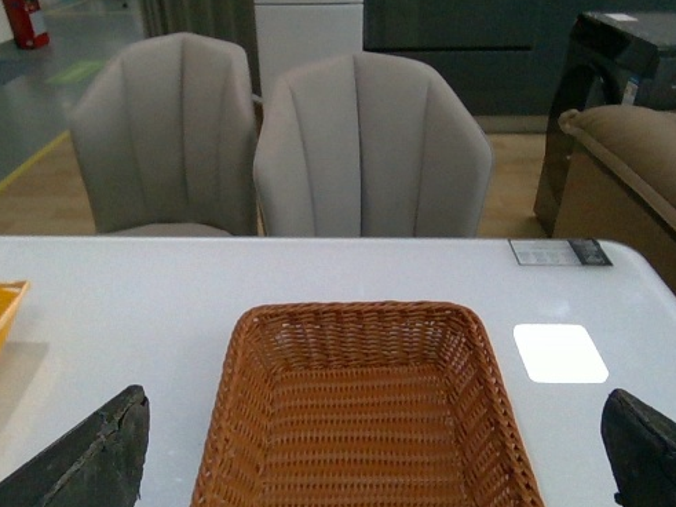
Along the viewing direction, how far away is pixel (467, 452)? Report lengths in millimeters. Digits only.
463

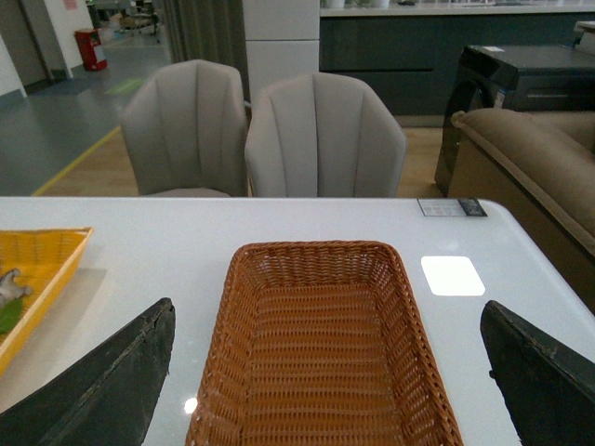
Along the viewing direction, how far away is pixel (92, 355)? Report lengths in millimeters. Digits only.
75

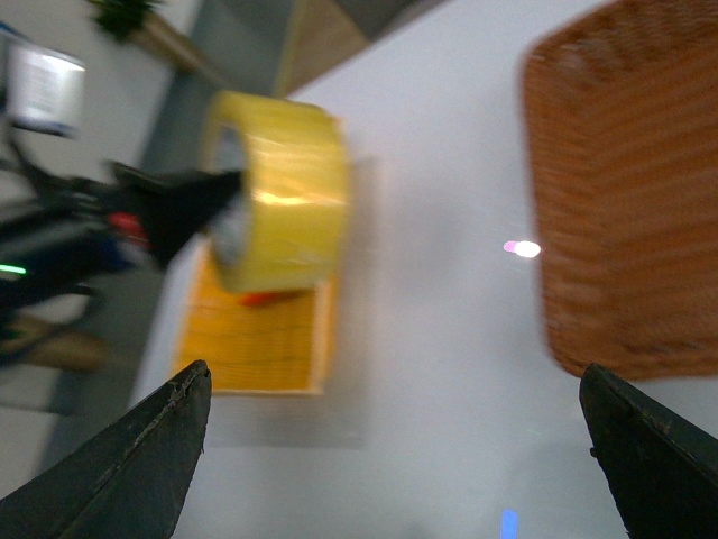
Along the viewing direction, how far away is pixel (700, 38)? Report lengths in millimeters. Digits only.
390

